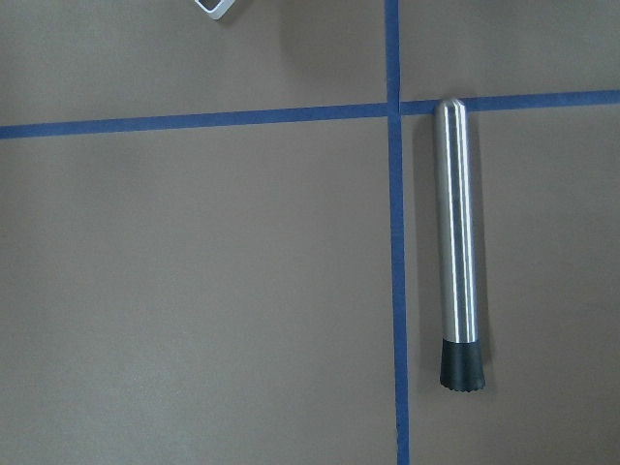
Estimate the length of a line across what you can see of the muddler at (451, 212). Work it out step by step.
Real size: about 21.1 cm
Edge pixels: (444, 100), (463, 391)
Apparent size = sqrt((463 - 444)^2 + (391 - 100)^2) = 292 px
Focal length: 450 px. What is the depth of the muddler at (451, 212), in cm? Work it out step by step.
Depth = focal length * real size / apparent size = 450 * 21.1 / 292 = 32.5 cm
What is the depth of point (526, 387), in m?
0.350
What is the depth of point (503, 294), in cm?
34.4
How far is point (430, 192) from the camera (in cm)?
34.0
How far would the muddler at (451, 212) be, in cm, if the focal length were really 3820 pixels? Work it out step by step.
Depth = focal length * real size / apparent size = 3820 * 21.1 / 292 = 276.0 cm
